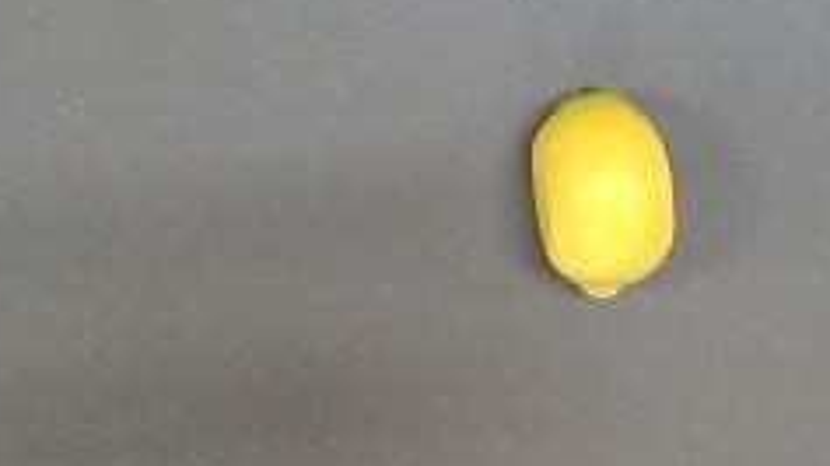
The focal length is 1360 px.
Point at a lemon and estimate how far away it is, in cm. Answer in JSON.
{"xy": [600, 155], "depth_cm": 56.9}
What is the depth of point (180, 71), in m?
0.63
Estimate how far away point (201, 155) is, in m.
0.63
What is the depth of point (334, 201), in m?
0.63
